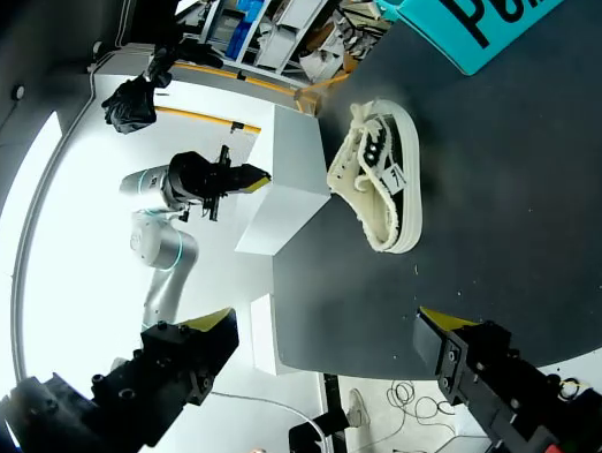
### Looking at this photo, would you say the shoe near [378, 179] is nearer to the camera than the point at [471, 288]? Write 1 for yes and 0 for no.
0

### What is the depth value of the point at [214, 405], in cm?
124.3 centimetres.

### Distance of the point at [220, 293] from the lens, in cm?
155.7 centimetres.

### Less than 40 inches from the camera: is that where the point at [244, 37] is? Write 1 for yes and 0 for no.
0

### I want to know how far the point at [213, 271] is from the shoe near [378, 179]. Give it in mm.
1514 millimetres.

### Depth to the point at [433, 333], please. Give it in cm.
8.1 centimetres.

